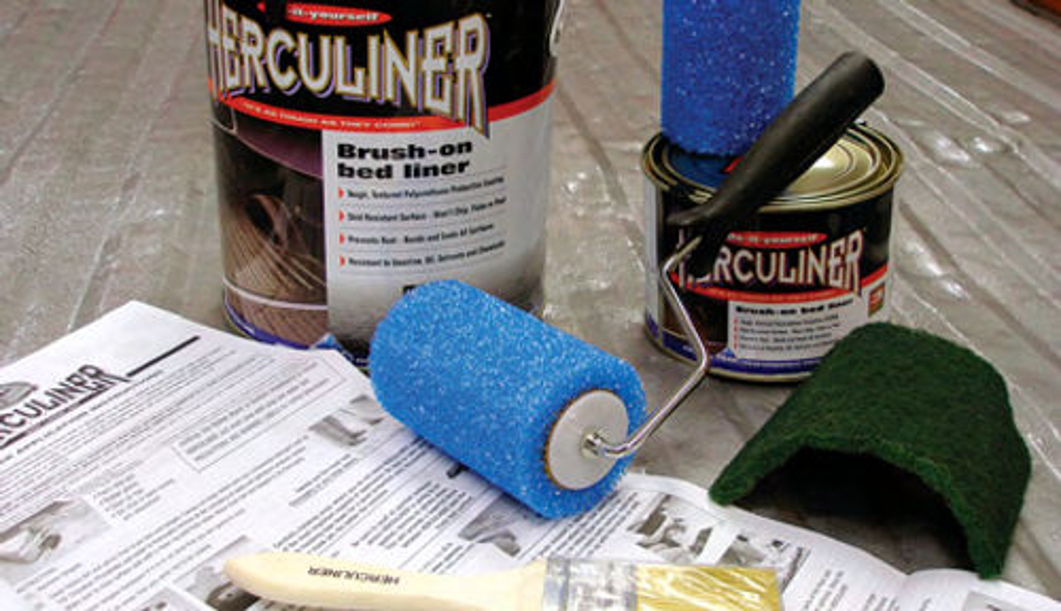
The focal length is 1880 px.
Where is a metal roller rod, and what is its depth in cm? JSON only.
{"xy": [682, 391], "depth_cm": 73.3}
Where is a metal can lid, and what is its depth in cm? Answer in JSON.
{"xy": [809, 191], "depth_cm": 77.5}
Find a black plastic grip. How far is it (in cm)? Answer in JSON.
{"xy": [784, 151], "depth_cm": 74.8}
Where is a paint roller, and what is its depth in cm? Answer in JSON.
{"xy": [557, 376], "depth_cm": 69.1}
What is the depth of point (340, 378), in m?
0.792
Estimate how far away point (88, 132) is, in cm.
104.9
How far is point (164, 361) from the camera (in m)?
0.806
